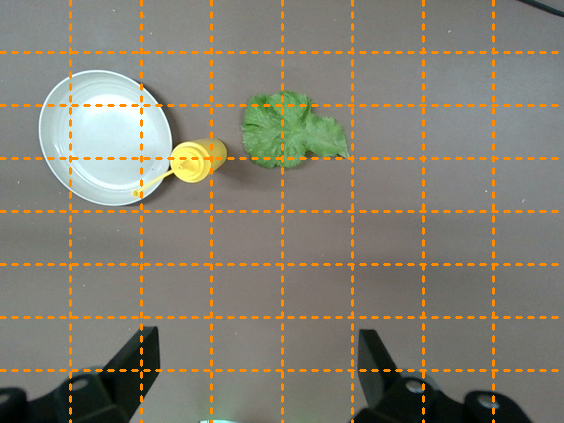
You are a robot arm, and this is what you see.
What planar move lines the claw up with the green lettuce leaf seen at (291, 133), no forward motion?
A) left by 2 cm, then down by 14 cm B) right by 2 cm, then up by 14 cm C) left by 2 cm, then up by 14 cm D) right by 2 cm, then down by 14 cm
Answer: B) right by 2 cm, then up by 14 cm
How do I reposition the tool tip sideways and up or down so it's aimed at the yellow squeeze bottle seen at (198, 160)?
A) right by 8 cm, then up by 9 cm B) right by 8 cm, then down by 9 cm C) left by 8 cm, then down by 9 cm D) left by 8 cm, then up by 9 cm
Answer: D) left by 8 cm, then up by 9 cm
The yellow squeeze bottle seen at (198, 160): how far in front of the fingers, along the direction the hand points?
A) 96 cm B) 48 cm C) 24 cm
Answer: C) 24 cm
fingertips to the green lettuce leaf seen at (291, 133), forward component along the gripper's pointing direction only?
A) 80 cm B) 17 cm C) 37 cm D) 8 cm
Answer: C) 37 cm
